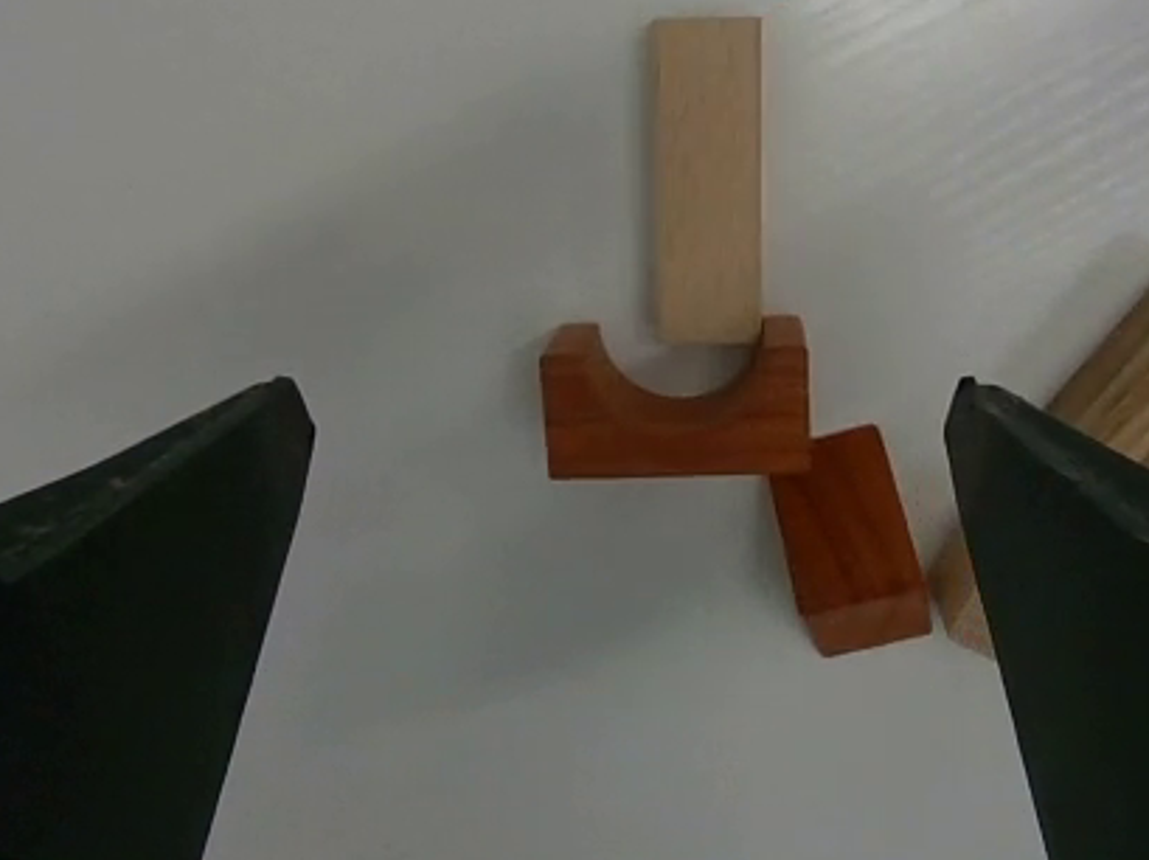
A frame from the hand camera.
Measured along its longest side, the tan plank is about seventy-five millimetres.
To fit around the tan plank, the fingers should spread twenty-six millimetres.
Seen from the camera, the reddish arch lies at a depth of two hundred sixty-three millimetres.
